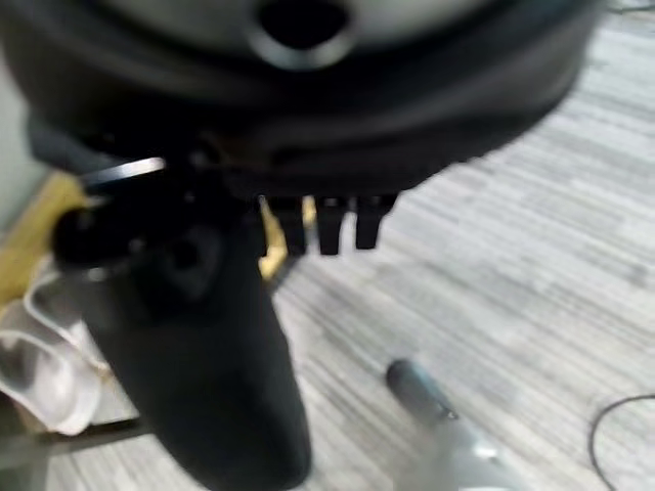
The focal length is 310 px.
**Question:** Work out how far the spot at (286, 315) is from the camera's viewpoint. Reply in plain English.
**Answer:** I'd say 0.593 meters.

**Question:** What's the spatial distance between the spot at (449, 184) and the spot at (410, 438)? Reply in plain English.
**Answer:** It's about 0.428 meters.

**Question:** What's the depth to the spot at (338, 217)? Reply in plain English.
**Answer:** Its depth is about 0.100 meters.

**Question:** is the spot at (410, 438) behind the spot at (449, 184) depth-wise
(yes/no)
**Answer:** No.

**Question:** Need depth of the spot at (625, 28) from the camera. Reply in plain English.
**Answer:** It's roughly 0.527 meters from the lens.

